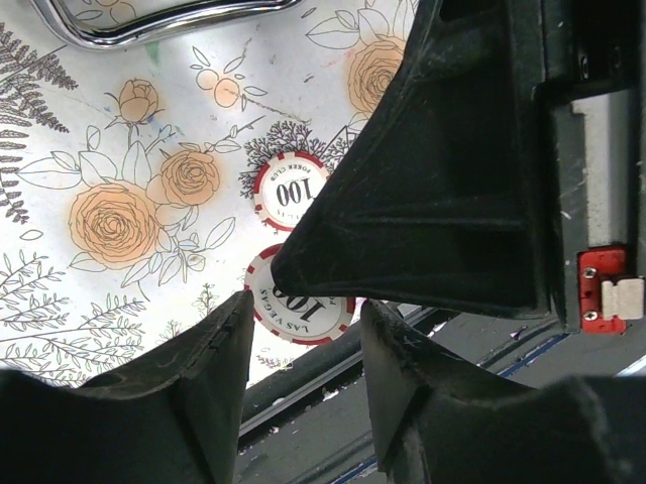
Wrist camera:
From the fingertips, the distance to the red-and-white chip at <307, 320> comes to 8 millimeters.
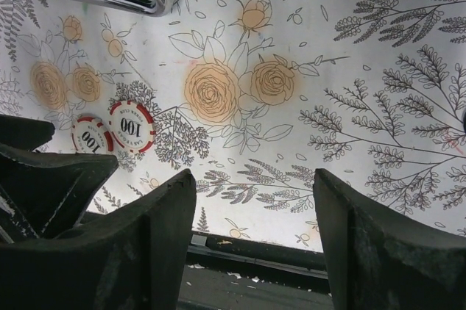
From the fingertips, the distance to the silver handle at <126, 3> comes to 137 millimeters.
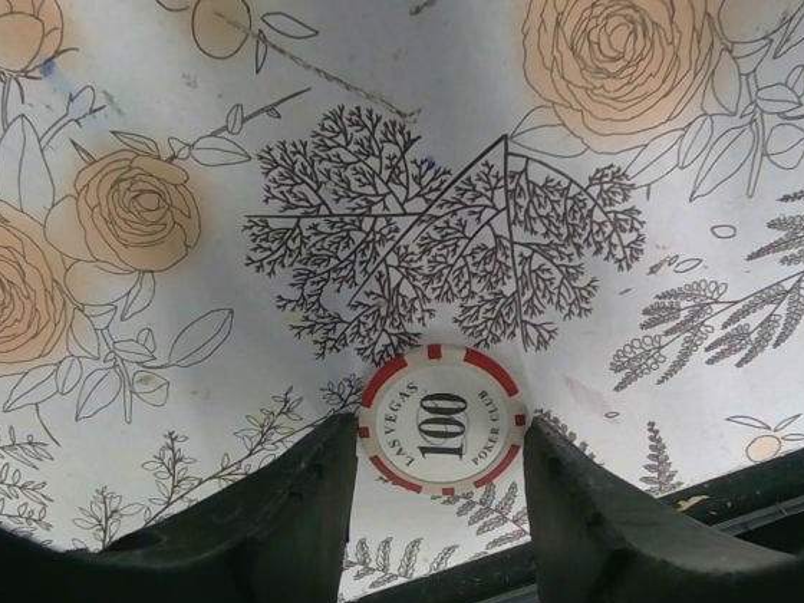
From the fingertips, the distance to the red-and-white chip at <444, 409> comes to 6 millimeters.
